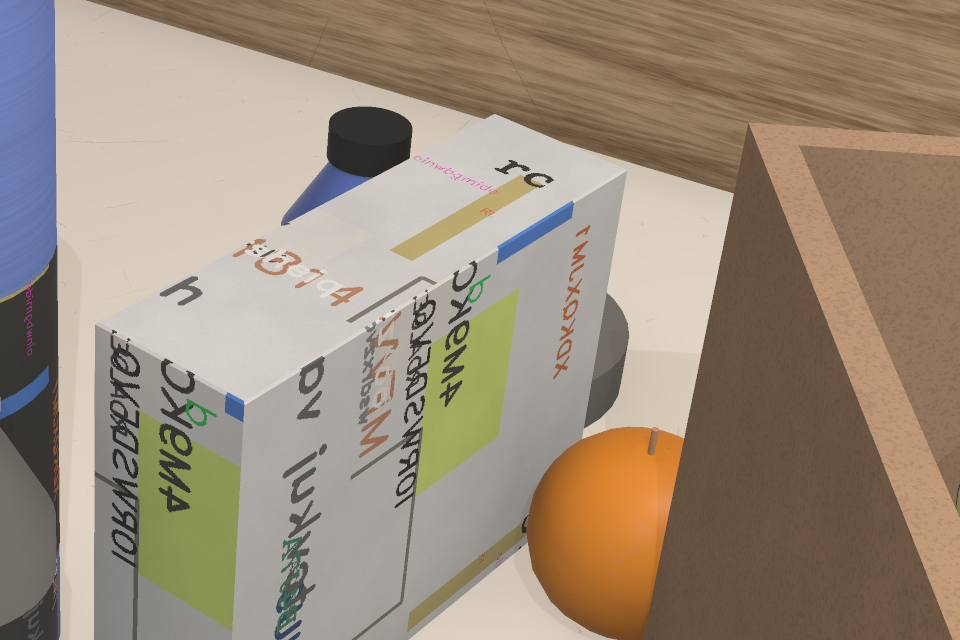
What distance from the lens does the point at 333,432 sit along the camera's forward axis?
22.84 inches

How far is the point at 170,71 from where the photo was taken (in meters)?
1.040

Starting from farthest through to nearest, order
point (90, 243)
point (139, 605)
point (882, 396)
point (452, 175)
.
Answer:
point (90, 243) → point (452, 175) → point (139, 605) → point (882, 396)

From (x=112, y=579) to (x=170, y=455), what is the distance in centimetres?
6.4

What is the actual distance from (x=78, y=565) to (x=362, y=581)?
0.402ft

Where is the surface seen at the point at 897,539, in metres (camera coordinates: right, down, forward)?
(0.088, 0.046, 0.408)

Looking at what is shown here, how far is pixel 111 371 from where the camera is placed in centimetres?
56.3

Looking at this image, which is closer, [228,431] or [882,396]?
[882,396]

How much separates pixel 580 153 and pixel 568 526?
13.0cm

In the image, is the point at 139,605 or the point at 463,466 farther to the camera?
the point at 463,466

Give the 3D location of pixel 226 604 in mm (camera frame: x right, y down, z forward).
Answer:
(-75, 84, 574)

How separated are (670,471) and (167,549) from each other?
7.08 inches

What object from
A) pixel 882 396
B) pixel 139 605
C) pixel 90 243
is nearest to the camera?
pixel 882 396

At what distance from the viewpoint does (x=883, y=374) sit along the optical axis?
17.74 inches

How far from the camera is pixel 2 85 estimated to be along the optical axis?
20.54 inches

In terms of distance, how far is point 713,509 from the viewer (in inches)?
22.49

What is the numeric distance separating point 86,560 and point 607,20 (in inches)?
16.46

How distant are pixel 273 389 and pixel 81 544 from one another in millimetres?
196

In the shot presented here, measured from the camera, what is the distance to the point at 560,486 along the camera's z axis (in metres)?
0.670

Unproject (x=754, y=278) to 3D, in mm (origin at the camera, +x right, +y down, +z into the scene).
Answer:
(76, -11, 539)

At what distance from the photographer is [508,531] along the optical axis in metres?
0.715

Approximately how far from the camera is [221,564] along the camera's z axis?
1.863 ft
